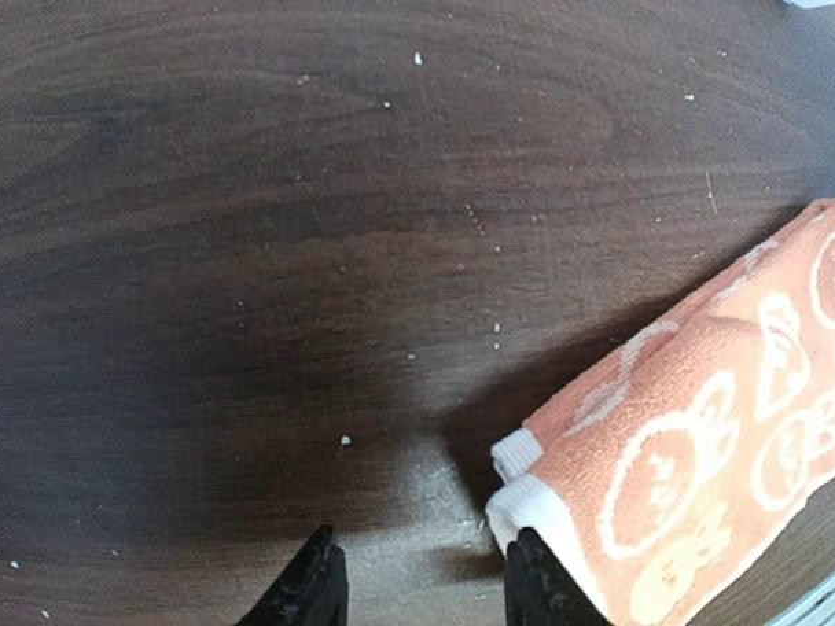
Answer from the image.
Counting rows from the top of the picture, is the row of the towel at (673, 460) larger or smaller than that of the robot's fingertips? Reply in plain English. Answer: The row number is smaller for the towel at (673, 460).
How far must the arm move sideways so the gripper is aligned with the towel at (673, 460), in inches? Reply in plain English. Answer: Laterally, the towel at (673, 460) lies away from the gripper tips by 3.0 inches right.
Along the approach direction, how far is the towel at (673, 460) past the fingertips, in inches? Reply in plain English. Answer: Moving straight along its axis, the tool tip reaches the level of the towel at (673, 460) after 1.1 inches.
